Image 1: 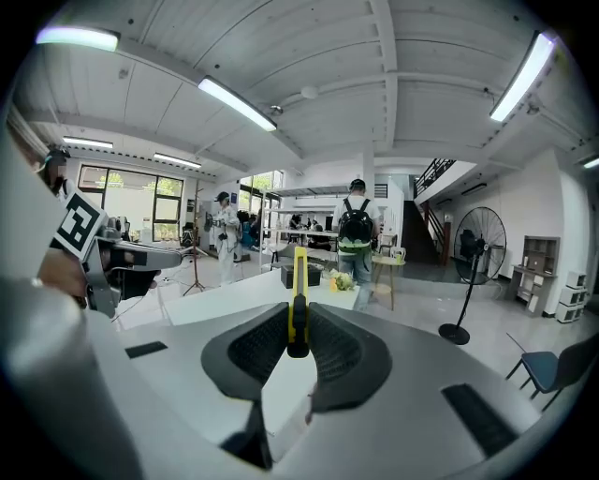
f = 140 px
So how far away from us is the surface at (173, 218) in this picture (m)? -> 3.94
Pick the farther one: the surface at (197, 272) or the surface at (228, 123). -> surface at (197, 272)
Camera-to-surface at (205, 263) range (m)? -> 3.30
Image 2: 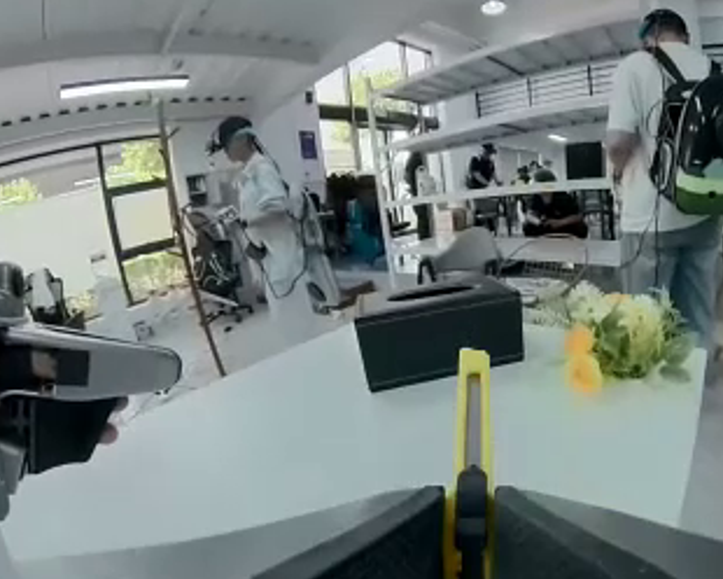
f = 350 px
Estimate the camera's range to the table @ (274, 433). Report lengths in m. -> 0.39
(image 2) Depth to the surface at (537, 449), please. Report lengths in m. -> 0.26
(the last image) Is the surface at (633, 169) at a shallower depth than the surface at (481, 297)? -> No.
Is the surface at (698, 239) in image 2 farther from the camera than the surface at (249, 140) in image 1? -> No.
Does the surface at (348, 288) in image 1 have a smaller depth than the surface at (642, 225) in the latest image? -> Yes.
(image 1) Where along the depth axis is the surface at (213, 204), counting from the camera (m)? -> 4.51
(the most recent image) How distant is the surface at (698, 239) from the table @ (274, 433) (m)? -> 1.36
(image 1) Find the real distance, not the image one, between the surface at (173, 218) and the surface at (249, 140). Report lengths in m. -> 3.88
